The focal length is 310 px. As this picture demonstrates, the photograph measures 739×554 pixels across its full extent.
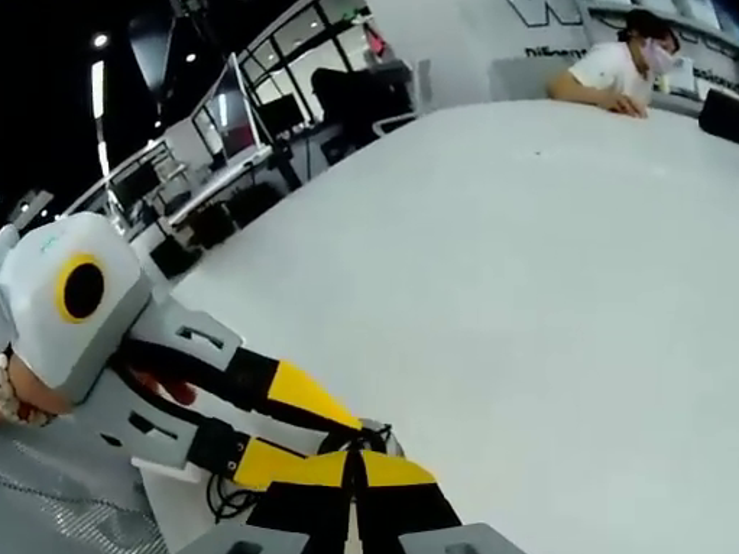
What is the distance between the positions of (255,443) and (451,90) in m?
2.438

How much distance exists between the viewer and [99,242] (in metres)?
0.089

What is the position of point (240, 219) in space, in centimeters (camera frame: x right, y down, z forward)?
(-110.5, -51.5, 245.4)

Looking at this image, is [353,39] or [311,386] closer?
[311,386]

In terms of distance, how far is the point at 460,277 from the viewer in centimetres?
23.0

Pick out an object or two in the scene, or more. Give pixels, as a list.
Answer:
- thin black rubber ring (378, 431)

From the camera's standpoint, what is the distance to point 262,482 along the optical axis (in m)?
0.096

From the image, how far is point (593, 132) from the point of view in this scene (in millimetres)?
410

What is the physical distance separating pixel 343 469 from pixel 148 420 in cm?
8.8

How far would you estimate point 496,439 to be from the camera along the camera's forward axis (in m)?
0.124

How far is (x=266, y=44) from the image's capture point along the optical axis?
9.912ft

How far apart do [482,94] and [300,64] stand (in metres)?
2.477

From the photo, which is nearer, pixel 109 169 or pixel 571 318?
pixel 571 318

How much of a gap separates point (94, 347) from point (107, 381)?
0.064 ft

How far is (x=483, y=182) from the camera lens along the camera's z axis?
0.354m

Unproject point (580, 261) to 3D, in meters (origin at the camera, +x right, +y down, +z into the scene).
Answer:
(0.162, -0.015, 0.194)

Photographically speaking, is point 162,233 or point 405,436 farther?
point 162,233

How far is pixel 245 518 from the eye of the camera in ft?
0.404
